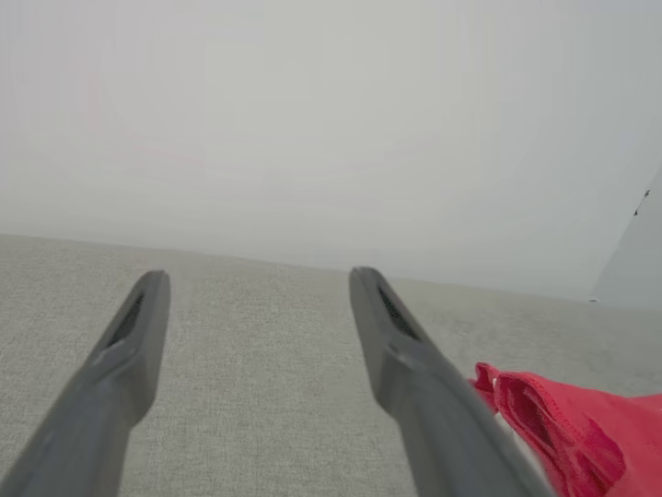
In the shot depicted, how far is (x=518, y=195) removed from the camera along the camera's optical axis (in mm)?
603

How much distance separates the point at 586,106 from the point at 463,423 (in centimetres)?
59.9

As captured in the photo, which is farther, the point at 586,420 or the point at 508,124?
the point at 508,124

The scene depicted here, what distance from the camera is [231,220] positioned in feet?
1.785

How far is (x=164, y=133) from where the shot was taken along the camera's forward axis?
47.4 cm

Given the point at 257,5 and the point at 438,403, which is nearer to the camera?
the point at 438,403

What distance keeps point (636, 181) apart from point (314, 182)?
0.418m

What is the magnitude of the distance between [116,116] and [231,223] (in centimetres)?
18.1

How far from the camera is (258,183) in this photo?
52.5cm

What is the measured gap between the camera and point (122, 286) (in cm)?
36.6

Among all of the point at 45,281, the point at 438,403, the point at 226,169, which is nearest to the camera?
the point at 438,403

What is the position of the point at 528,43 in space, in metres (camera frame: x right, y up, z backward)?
(0.214, 0.224, -0.508)

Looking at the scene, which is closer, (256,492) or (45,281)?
(256,492)

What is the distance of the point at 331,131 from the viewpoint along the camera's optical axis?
1.674 feet

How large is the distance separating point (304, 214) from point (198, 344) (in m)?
0.268

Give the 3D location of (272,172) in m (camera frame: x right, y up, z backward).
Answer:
(-0.066, 0.089, -0.522)

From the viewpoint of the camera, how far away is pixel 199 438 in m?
0.261

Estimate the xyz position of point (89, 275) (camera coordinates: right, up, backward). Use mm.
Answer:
(-209, -24, -372)

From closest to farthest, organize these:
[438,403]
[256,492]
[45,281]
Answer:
[438,403]
[256,492]
[45,281]

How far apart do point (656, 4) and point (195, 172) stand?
0.538m

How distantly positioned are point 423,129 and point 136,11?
0.336m

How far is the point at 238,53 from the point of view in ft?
1.474

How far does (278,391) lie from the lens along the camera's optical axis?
298 millimetres
